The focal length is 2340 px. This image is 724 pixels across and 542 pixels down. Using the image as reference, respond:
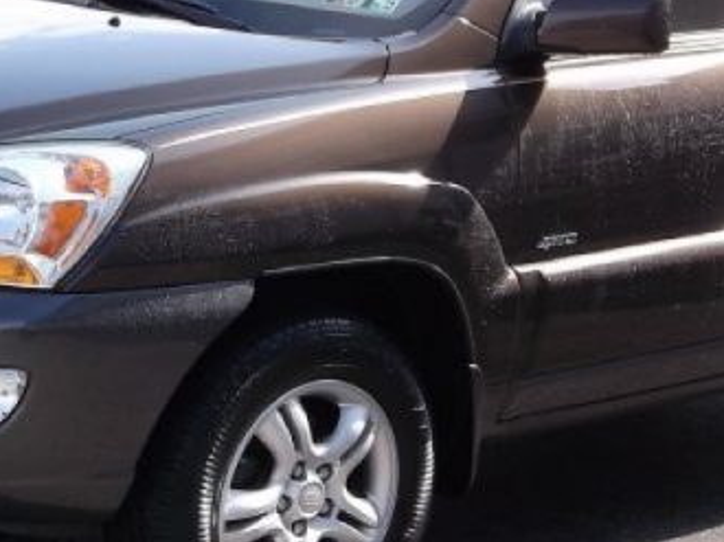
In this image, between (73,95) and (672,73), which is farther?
(672,73)

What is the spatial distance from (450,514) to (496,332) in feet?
3.59

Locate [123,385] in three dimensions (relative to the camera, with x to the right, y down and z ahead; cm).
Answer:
(-45, 22, 444)

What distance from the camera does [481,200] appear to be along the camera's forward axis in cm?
503

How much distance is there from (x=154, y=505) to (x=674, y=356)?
155 cm

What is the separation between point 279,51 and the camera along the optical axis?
495 centimetres

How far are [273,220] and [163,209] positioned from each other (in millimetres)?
247

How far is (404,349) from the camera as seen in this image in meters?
5.13

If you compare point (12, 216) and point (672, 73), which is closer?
point (12, 216)

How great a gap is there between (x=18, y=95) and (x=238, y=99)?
442 mm

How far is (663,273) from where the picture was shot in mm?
5450

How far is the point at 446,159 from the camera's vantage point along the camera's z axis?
4.95 meters

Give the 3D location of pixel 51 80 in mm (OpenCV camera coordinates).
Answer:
(-627, -385, 4715)

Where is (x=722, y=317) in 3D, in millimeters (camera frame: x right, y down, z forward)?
(867, 110, 5647)

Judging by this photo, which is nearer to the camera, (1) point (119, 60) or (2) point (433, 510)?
(1) point (119, 60)

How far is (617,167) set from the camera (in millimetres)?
5327

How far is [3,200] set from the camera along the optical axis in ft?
14.6

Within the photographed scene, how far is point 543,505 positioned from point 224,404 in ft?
5.97

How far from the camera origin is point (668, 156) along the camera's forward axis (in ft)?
17.9

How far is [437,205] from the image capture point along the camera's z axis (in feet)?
16.1

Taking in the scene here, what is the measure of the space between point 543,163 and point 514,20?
321 millimetres
